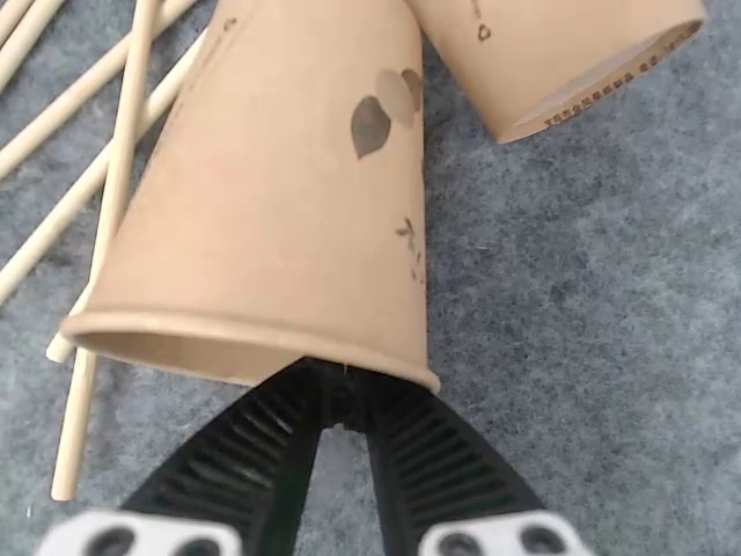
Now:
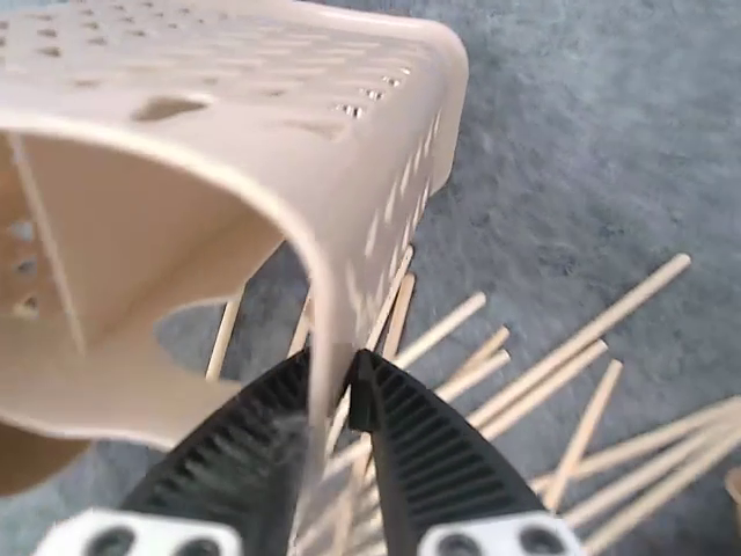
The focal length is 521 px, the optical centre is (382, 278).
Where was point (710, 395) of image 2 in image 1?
out of view
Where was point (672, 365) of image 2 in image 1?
out of view
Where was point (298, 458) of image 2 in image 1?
on the gripper
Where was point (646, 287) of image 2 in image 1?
out of view
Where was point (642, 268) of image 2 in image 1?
out of view
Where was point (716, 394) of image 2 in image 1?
out of view
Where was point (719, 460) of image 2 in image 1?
out of view
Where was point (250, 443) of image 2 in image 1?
on the gripper
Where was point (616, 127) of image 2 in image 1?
out of view
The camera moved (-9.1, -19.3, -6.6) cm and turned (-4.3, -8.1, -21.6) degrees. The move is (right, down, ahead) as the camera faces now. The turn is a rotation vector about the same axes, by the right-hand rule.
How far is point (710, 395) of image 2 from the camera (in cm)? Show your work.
In image 1: out of view, so can't triangulate
Depth by eye: about 23.0 cm
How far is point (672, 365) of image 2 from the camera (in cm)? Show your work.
In image 1: out of view, so can't triangulate
Depth by eye: about 23.3 cm
